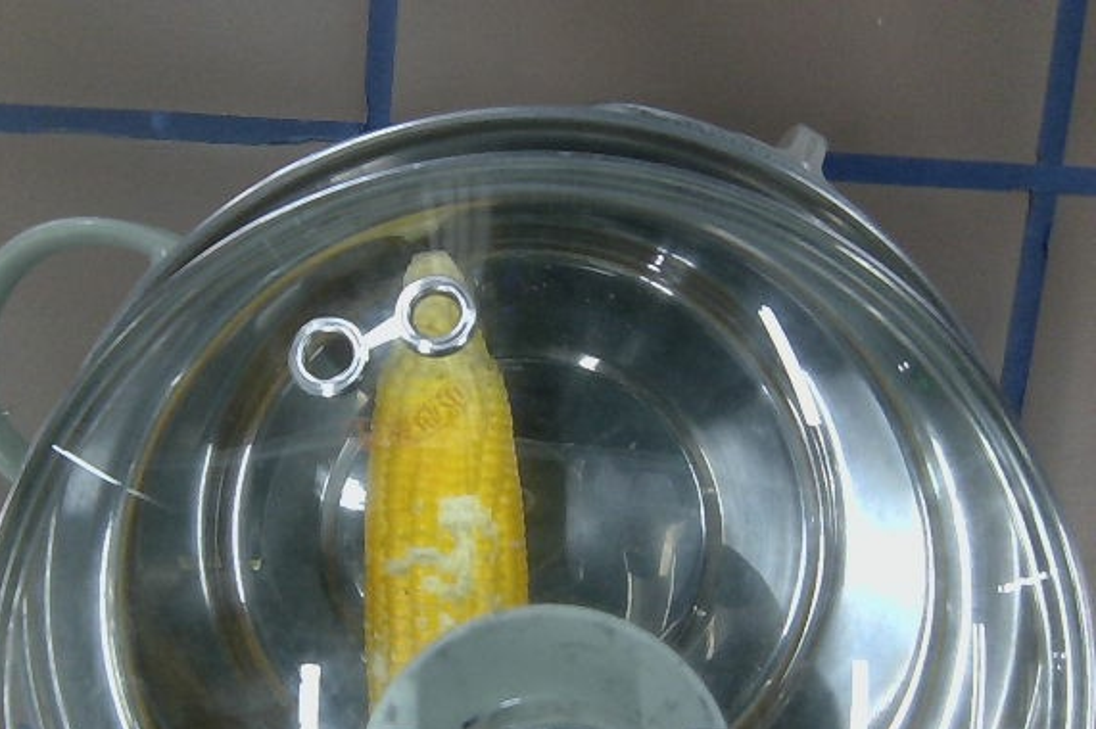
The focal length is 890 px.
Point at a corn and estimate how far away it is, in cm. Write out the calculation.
Pixel: (446, 509)
Edge pixels: (365, 517), (523, 517)
Apparent size = 523 - 365 = 158 px
Actual size ~ 4.5 cm
Depth = focal length * actual size / apparent size = 890 * 4.5 / 158 = 25.3 cm
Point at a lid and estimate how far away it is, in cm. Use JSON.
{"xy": [774, 469], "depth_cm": 26.7}
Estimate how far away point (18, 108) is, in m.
0.32
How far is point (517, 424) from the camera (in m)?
0.28
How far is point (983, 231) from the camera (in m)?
0.32
